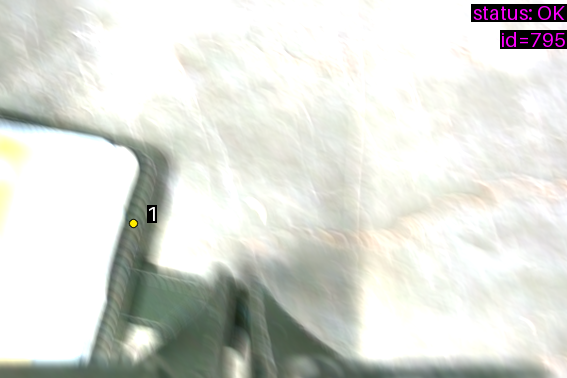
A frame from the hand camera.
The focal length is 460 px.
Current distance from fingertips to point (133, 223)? I'd put it at 4.2 cm.
